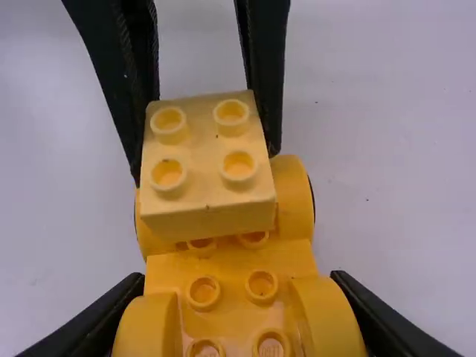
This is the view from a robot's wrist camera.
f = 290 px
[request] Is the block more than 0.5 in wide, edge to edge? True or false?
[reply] True.
